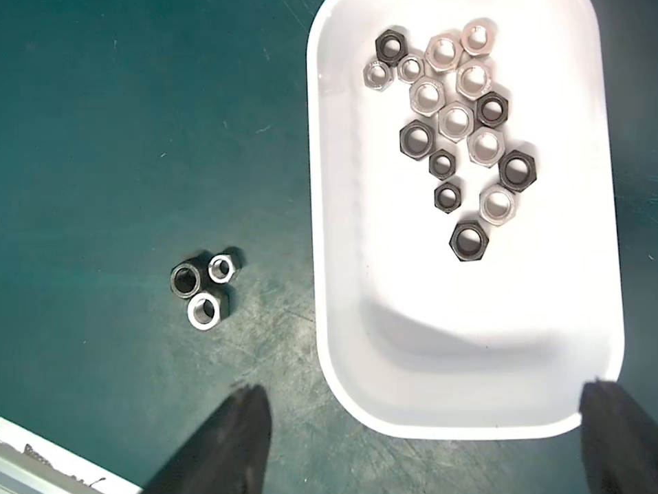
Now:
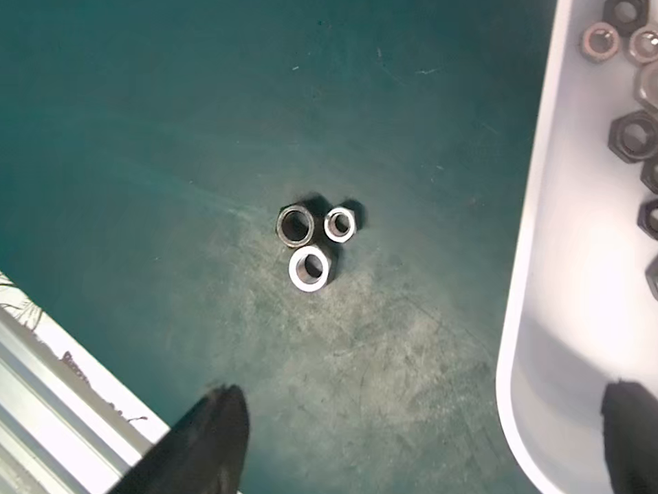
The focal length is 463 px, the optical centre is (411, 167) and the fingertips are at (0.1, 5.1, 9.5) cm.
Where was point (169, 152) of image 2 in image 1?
[76, 251]
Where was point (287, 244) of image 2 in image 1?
[182, 297]
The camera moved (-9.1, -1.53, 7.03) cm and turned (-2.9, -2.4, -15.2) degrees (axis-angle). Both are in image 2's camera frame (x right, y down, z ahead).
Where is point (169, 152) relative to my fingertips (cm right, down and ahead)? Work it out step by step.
In image 1: (76, 251)
Lens distortion: small
With the camera's turn undone = (76, 251) rotated by (2.9, 2.4, 15.2) degrees = (99, 140)
Disparity in x = 99 - 169 = -70 px
Pixels from centre = 99 - 411 = -312 px
Depth = (focal length · move right - pixels from centre · move ahead) / disparity = (463 · (-9.1) - (-312) · 7.03) / (-70) = (-4213.3 - (-2193.36)) / (-70) = -2019.94 / (-70) = 28.9 cm
Right of the camera = (x - centre x) · depth / focal length = (169 - 411) · 28.9 / 463 = -15.1 cm
Down from the camera = (y - centre y) · depth / focal length = (152 - 167) · 28.9 / 463 = -0.9 cm
From the fingertips = (right, down, depth) - fingertips = (-15.1, -0.9, 28.9) - (0.1, 5.1, 9.5) = (-15.2, -6.0, 19.4) cm
Between the fingers? no
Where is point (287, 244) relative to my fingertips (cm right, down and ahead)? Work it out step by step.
In image 1: (182, 297)
Lens distortion: small
With the camera's turn undone = (182, 297) rotated by (2.9, 2.4, 15.2) degrees = (185, 210)
Disparity in x = 185 - 287 = -102 px
Pixels from centre = 185 - 411 = -226 px
Depth = (focal length · move right - pixels from centre · move ahead) / disparity = (463 · (-9.1) - (-226) · 7.03) / (-102) = (-4213.3 - (-1588.78)) / (-102) = -2624.52 / (-102) = 25.7 cm
Right of the camera ≈ -6.9 cm
Down from the camera ≈ 4.0 cm
From the fingertips = (right, down, depth) - fingertips = (-6.9, 4.0, 25.7) - (0.1, 5.1, 9.5) = (-7.0, -1.1, 16.2) cm
Between the fingers? no
